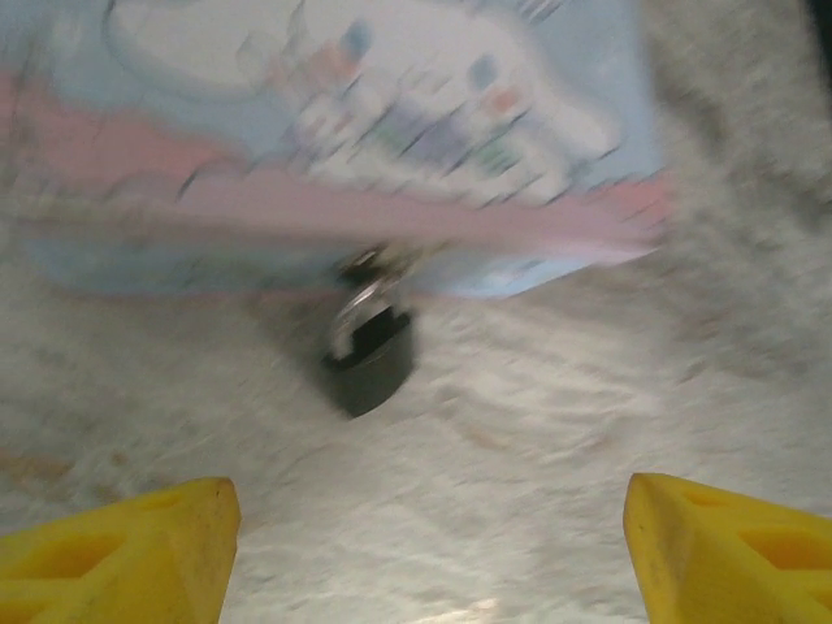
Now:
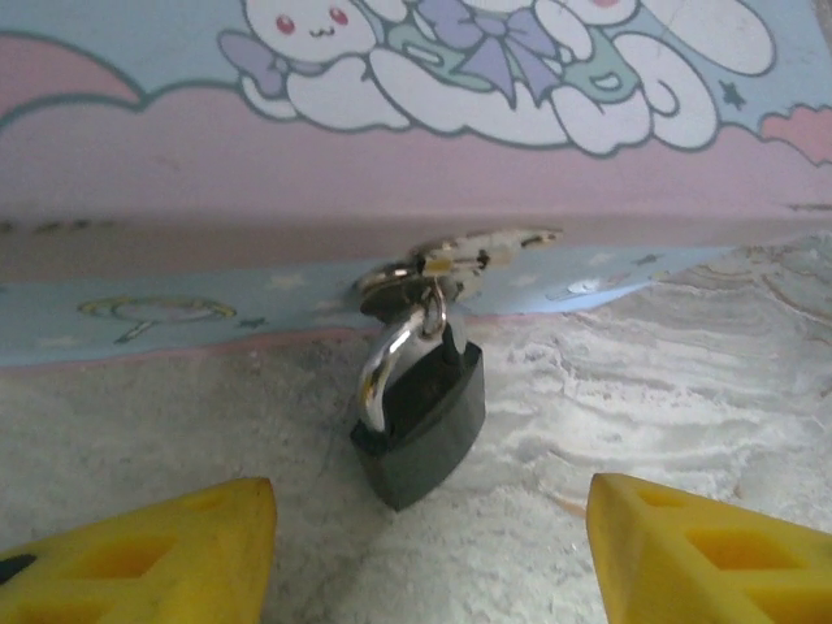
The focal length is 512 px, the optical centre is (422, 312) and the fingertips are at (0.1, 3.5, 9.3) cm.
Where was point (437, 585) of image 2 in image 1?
[373, 473]
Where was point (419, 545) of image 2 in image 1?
[364, 444]
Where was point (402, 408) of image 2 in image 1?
[359, 345]
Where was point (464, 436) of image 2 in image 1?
[400, 372]
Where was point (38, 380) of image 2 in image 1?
[121, 303]
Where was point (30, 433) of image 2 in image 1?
[113, 339]
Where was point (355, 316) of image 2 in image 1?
[334, 282]
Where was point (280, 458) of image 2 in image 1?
[275, 374]
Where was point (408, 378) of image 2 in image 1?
[365, 327]
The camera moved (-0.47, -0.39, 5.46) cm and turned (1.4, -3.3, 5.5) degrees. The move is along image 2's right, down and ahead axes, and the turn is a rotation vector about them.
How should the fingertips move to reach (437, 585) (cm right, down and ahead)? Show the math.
Same point in image 1: (373, 473)
Lens distortion: small
With the camera's turn undone = (373, 473) rotated by (-1.4, 3.3, -5.5) degrees = (419, 489)
Parallax in y = 489 - 585 = -96 px
Pixels from centre = 489 - 312 = 177 px
Depth = (focal length * move down - pixels from centre * move ahead) / parallax = (512 * (-0.39) - 177 * 5.46) / (-96) = (-199.68 - 966.42) / (-96) = -1166.1 / (-96) = 12.1 cm
Right of the camera = (x - centre x) * depth / focal length = (437 - 422) * 12.1 / 512 = 0.4 cm
Down from the camera = (y - centre y) * depth / focal length = (585 - 312) * 12.1 / 512 = 6.5 cm
From the fingertips = (right, down, depth) - fingertips = (0.4, 6.5, 12.1) - (0.1, 3.5, 9.3) = (0.3, 3.0, 2.8) cm
If I closed now, would that point be between the fingertips? no
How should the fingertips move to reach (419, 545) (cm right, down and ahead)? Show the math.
Same point in image 1: (364, 444)
Lens distortion: small
With the camera's turn undone = (364, 444) rotated by (-1.4, 3.3, -5.5) degrees = (407, 460)
Parallax in y = 460 - 545 = -85 px
Pixels from centre = 460 - 312 = 148 px
Depth = (focal length * move down - pixels from centre * move ahead) / parallax = (512 * (-0.39) - 148 * 5.46) / (-85) = (-199.68 - 808.08) / (-85) = -1007.76 / (-85) = 11.9 cm
Right of the camera = (x - centre x) * depth / focal length = (419 - 422) * 11.9 / 512 = -0.1 cm
Down from the camera = (y - centre y) * depth / focal length = (545 - 312) * 11.9 / 512 = 5.4 cm
From the fingertips = (right, down, depth) - fingertips = (-0.1, 5.4, 11.9) - (0.1, 3.5, 9.3) = (-0.2, 1.9, 2.6) cm
If I closed now, would that point be between the fingertips? no
